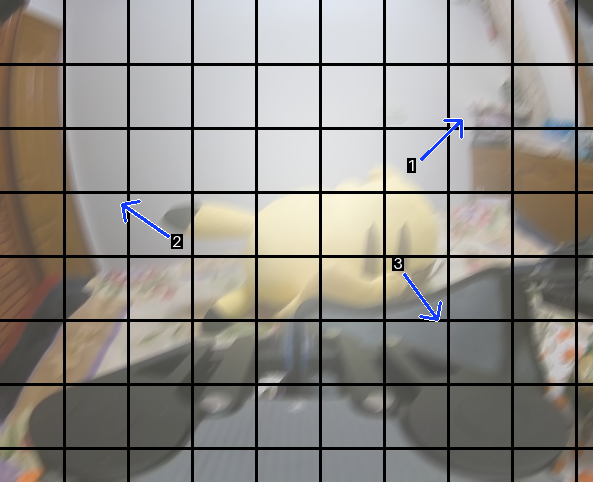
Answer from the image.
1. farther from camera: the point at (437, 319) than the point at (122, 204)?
Nope.
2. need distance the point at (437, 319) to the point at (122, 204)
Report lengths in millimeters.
1673 mm.
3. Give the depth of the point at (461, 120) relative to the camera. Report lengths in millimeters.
1422 mm.
